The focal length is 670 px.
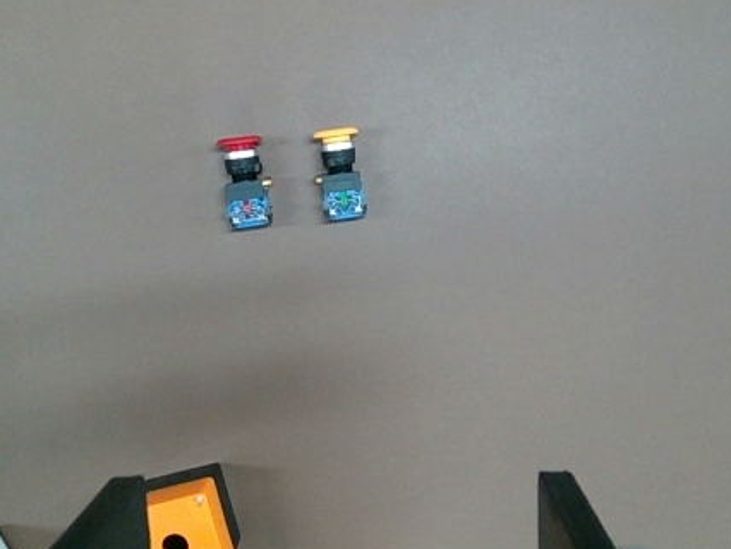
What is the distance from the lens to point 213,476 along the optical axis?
24.11 inches

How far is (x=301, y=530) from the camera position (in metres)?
0.630

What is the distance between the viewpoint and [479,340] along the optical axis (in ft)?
1.993

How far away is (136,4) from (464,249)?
1.165 ft

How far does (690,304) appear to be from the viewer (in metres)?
0.605

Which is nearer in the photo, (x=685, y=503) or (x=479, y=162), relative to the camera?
(x=479, y=162)

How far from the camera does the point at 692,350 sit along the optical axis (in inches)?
24.05

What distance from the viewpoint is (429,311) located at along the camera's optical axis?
0.603m

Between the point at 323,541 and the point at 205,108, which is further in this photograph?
the point at 323,541

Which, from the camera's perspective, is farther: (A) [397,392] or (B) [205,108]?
(A) [397,392]

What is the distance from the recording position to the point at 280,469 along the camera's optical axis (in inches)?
24.48

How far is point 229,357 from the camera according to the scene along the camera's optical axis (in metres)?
0.607

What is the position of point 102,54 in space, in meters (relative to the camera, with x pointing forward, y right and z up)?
(0.569, -0.227, 0.190)

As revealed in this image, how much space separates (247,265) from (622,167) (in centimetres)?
34.7

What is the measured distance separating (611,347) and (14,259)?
54.4cm

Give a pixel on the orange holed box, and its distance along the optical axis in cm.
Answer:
[186,529], 56.5 cm

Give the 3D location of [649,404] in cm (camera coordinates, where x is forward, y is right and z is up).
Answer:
(61.7, 26.6, -12.1)

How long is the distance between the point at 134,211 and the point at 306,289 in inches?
6.50
